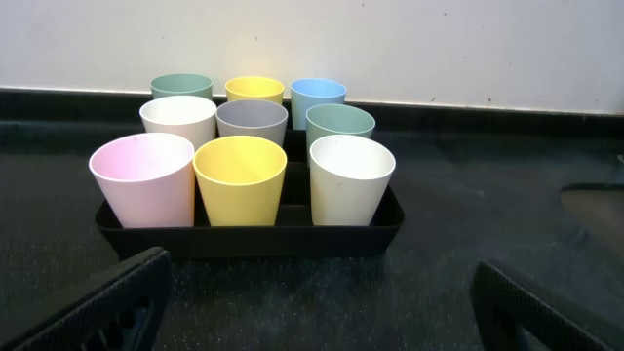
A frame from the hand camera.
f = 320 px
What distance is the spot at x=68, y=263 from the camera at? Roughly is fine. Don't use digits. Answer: twenty-six centimetres
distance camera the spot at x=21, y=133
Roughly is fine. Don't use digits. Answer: forty-four centimetres
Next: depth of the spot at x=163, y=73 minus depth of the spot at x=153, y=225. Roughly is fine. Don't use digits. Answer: nineteen centimetres
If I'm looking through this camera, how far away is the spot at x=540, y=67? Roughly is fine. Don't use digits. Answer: fifty centimetres
